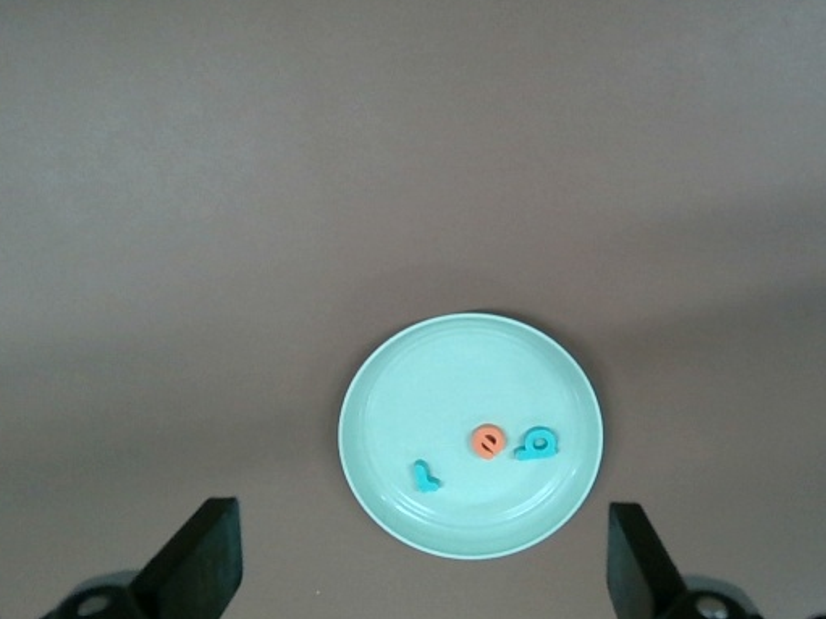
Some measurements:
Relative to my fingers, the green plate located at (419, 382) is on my left.
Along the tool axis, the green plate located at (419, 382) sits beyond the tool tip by 12 inches.
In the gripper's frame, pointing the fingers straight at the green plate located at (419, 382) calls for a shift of 1 inch left and 2 inches down.
